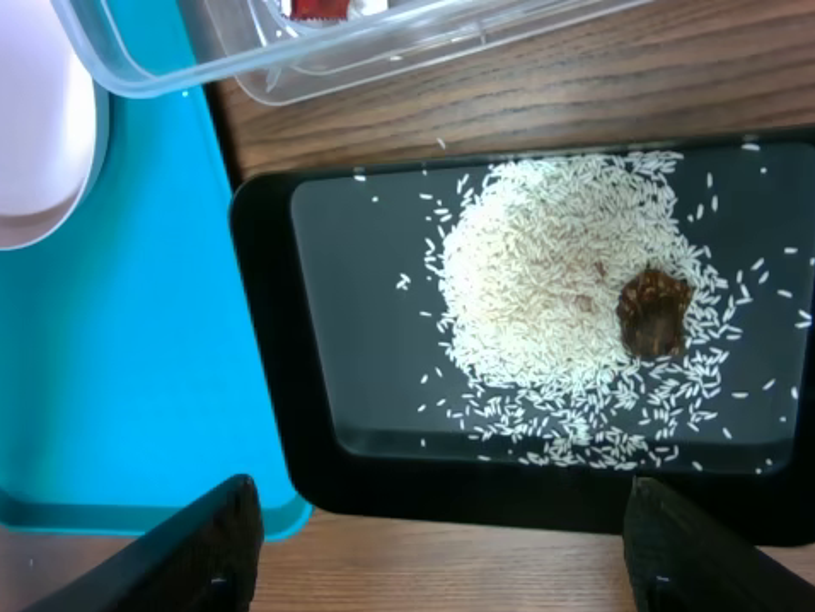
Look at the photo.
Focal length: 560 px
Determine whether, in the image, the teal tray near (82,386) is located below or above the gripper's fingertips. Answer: The teal tray near (82,386) appears above the gripper's fingertips in the image.
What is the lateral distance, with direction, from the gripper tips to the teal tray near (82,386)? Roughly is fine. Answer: Roughly 241 mm left.
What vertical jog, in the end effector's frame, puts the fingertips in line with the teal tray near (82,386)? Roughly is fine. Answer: For the arm to point straight at the teal tray near (82,386), its up/down shift in gripper coordinates is 131 mm down.
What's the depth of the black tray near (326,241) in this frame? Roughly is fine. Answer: The camera is 289 mm from the black tray near (326,241).
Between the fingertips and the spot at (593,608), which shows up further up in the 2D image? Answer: In the 2D image, the fingertips appear further up.
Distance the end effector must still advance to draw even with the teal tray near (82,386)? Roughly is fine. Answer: Roughly 238 mm ahead of the tips.
